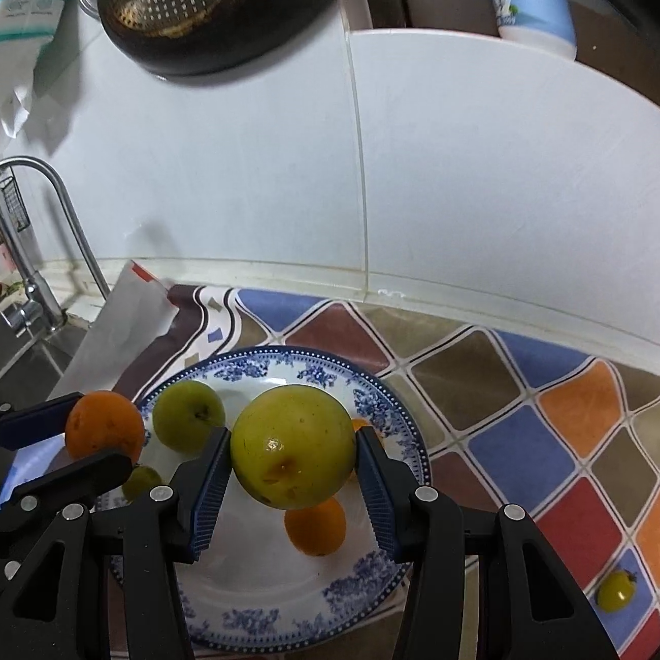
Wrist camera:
Quick one: the blue-and-white plate or the green apple located at (x=186, y=414), which is farther out from the camera?
the green apple
With the gripper opened to 20 mm, will the yellow-green apple located at (x=293, y=451) fit between the fingers? True or false?
false
Find the real distance, not the image one, between the green apple located at (x=186, y=414) and the yellow-green apple located at (x=293, y=451).
109 mm
